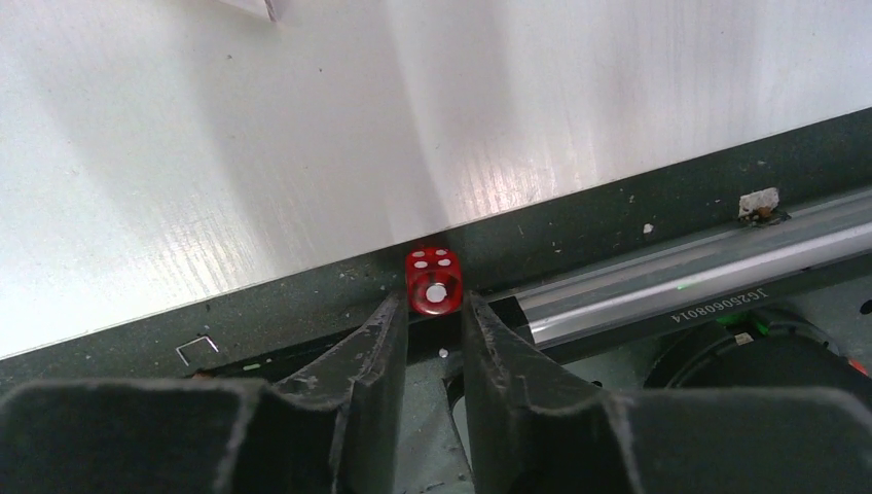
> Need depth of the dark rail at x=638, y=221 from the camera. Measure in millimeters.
158 mm
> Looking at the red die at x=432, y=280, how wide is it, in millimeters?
18 mm
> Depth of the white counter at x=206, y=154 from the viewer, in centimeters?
12 cm
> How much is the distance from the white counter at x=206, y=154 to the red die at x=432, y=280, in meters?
0.07 m
